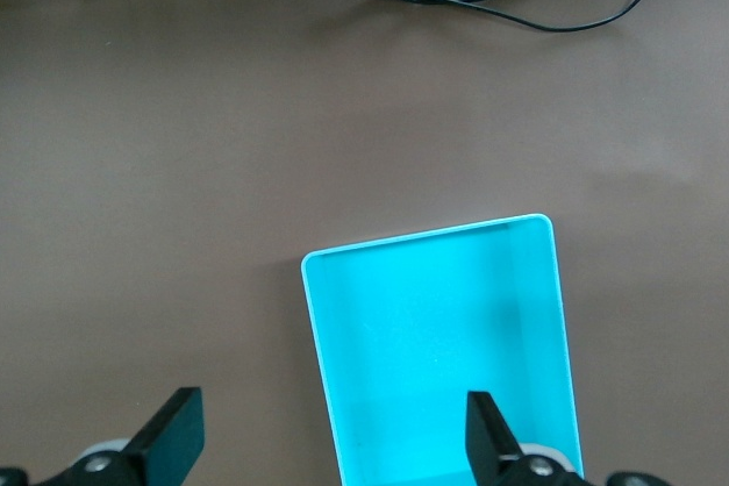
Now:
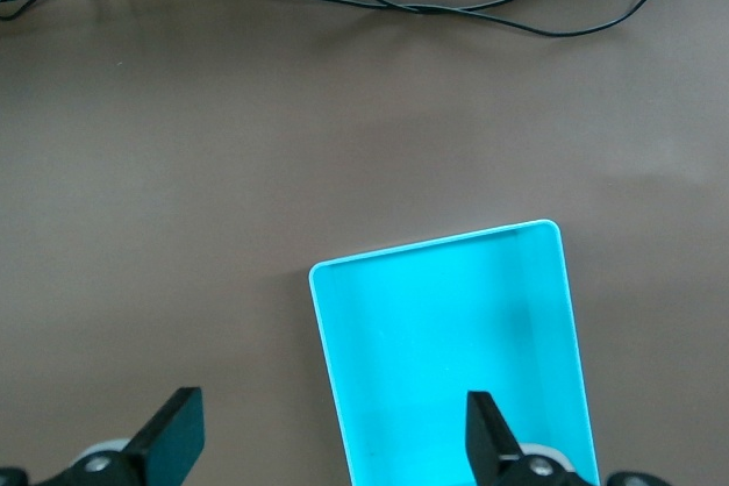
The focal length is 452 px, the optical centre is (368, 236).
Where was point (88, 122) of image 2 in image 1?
[75, 104]
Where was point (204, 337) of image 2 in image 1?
[191, 326]
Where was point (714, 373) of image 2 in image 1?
[695, 368]
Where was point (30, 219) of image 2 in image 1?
[12, 202]
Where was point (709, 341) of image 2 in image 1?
[692, 336]
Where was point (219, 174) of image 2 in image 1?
[210, 161]
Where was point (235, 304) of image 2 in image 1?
[224, 292]
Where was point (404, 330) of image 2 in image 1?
[394, 322]
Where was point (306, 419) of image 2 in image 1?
[294, 409]
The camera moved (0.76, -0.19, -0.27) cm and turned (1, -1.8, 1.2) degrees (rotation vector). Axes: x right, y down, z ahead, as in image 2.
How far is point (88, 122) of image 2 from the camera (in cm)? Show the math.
Match in image 1: (75, 104)
Lens distortion: small
Corrected for the turn = (75, 104) rotated by (-1, 1.8, -1.2) degrees = (94, 121)
Parallax in x = 94 - 88 = 6 px, too small to triangulate
Estimated depth ~ 52.0 cm
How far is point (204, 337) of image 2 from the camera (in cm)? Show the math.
Match in image 1: (191, 326)
Lens distortion: small
Corrected for the turn = (191, 326) rotated by (-1, 1.8, -1.2) degrees = (209, 337)
Parallax in x = 209 - 204 = 5 px, too small to triangulate
Estimated depth ~ 53.5 cm
